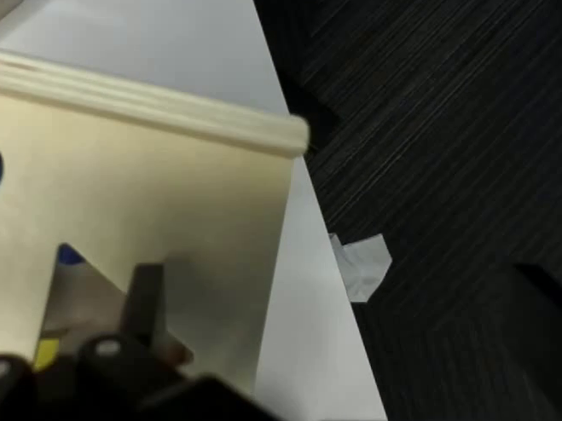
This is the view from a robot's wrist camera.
At which pixel can you see a flat light-wood lid, and how far away, in centimeters?
(4, 303), 15 cm
